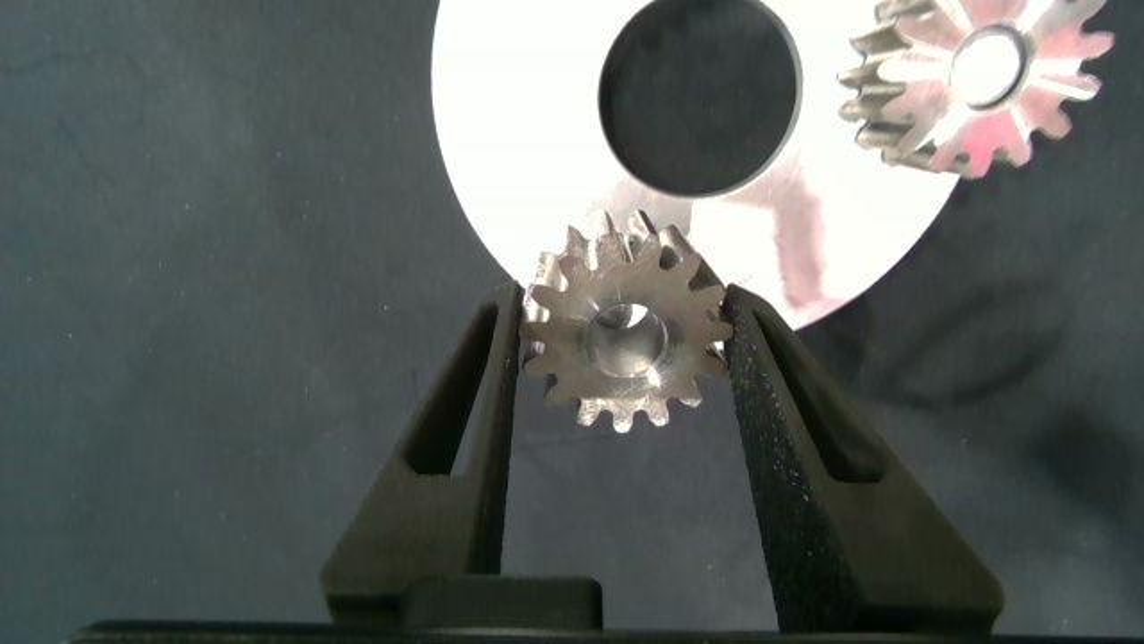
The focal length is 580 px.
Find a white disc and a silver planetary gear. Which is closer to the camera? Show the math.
White disc: at (805, 233), depth: about 15.6 cm
Silver planetary gear: at (626, 330), depth: about 11.8 cm
Comparison: 11.8 < 15.6
Answer: silver planetary gear
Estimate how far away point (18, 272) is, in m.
0.189
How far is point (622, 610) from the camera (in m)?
0.215
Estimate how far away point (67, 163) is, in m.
0.174
